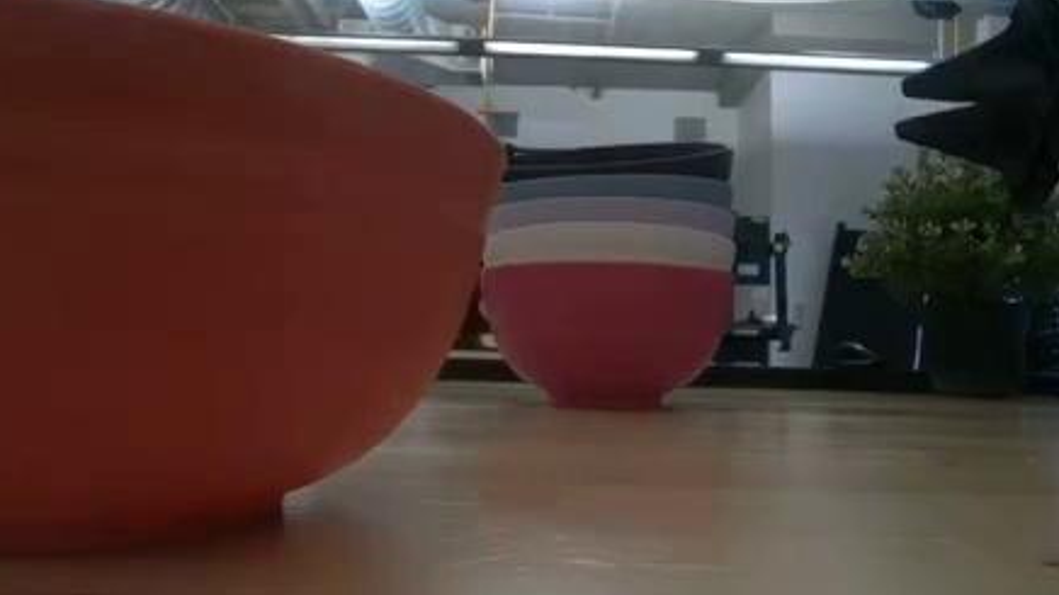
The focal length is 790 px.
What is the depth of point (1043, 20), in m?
0.410
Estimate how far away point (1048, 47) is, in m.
0.409
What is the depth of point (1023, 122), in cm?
47.5
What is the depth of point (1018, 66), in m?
0.426
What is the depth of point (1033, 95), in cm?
41.8
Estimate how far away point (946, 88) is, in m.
0.435
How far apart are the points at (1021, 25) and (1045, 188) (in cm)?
10.6
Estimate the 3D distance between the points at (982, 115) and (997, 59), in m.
0.053
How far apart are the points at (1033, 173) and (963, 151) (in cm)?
7.6
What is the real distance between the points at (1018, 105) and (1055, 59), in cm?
8.6
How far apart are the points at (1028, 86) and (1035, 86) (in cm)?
0.3
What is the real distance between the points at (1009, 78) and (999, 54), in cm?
2.2
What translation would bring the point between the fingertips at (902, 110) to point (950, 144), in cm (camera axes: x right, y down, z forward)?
3.0, 2.0, 0.3
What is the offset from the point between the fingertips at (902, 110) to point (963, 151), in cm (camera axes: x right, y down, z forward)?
3.7, 2.4, 0.3
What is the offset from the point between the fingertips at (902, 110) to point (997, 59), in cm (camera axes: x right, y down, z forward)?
3.7, -2.1, -3.4
